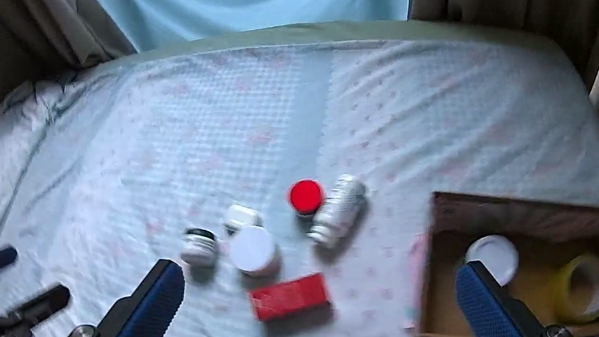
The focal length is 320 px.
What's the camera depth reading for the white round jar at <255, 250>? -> Roughly 440 millimetres.
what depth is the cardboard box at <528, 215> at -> Roughly 352 millimetres.
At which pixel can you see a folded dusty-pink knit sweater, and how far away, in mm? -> Folded dusty-pink knit sweater not visible.
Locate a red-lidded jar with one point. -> <305, 197>
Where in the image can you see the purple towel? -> No purple towel in view.
